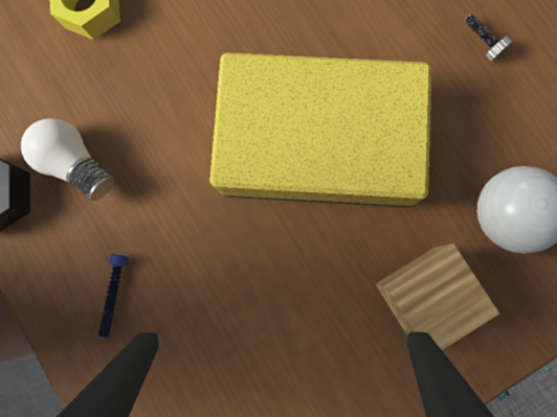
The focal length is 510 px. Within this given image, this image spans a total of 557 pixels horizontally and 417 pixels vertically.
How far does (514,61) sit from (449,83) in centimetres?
3.8

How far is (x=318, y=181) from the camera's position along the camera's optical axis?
242mm

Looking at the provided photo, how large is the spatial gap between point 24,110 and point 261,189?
15.0cm

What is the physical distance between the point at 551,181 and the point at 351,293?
111mm

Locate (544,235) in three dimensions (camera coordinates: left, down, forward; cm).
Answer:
(-12.2, 1.2, 23.1)

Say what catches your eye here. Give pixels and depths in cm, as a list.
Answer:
- nut (6, 195): 26.7 cm
- ball (525, 209): 23.0 cm
- sponge (322, 130): 24.5 cm
- bulb (65, 157): 26.3 cm
- cube (438, 296): 23.1 cm
- bolt (112, 294): 27.1 cm

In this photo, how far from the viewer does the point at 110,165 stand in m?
0.287

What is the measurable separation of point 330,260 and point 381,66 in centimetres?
10.3

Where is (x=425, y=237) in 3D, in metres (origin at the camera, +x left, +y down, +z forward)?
(-0.078, 0.016, 0.272)

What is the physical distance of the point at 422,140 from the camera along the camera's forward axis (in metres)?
0.241

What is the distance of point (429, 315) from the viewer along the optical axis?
0.756 feet

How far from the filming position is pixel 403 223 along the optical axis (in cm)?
27.3

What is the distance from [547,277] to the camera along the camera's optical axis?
26.5 cm

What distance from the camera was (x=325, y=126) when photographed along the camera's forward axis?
0.245 meters

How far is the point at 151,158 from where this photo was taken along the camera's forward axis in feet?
0.939
